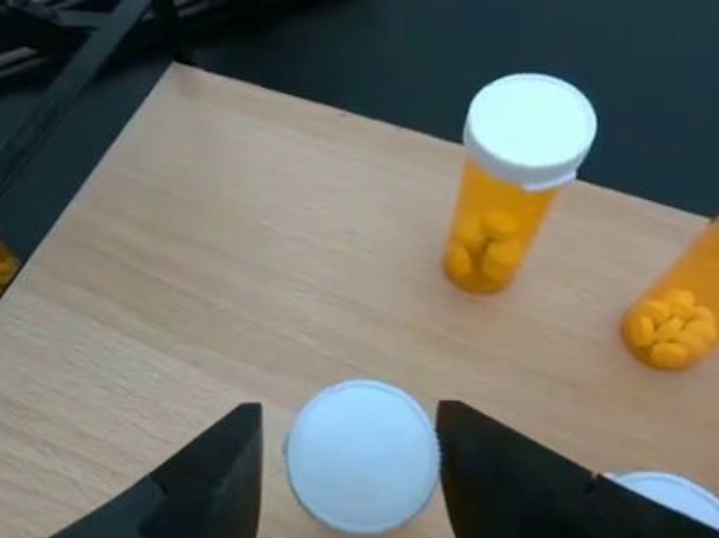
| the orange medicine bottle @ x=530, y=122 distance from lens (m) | 0.122 |
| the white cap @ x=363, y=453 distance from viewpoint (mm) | 98 |
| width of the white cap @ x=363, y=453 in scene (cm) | 2.5 |
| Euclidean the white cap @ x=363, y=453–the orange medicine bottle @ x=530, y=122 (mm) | 79 |
